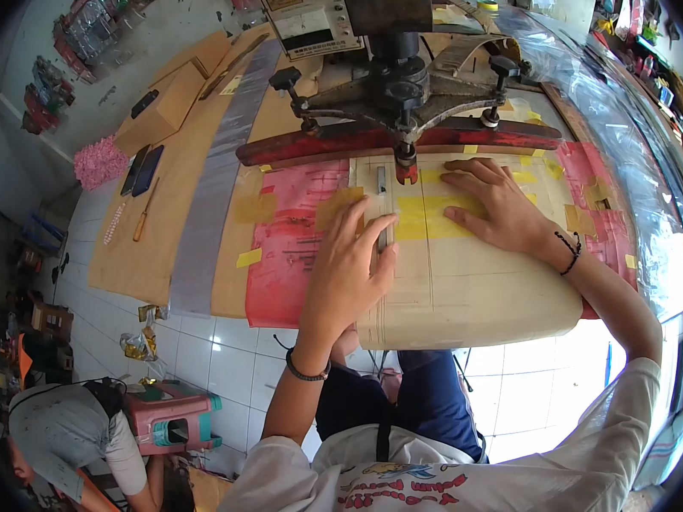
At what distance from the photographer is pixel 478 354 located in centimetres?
95.9

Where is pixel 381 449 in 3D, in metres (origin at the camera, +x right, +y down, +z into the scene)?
(0.074, 0.357, 0.381)

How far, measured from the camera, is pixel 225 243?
376 millimetres

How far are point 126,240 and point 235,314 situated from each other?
0.385 meters

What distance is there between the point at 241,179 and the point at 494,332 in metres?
0.448

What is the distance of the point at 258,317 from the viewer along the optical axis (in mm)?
329

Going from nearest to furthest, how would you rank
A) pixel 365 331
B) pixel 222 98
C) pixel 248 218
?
pixel 365 331 → pixel 248 218 → pixel 222 98

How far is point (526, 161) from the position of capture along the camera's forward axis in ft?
1.019

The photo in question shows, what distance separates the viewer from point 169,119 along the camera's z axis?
1.733 feet

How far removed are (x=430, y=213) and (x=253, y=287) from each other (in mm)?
252

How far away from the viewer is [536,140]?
10.50 inches

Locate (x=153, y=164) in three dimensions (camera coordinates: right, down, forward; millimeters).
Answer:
(-490, -237, 523)

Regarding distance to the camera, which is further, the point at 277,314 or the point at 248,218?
the point at 248,218

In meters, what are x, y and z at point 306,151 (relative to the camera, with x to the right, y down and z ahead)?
(-0.048, -0.146, 0.345)

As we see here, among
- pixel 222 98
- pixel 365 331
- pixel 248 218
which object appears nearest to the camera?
pixel 365 331

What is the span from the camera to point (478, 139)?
0.290 meters

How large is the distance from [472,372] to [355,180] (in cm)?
101.0

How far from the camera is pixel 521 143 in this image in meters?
0.280

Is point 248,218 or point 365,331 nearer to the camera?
point 365,331

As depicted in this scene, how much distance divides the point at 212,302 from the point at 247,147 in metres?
0.235

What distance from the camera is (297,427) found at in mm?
319

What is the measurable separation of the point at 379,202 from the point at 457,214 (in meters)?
0.104
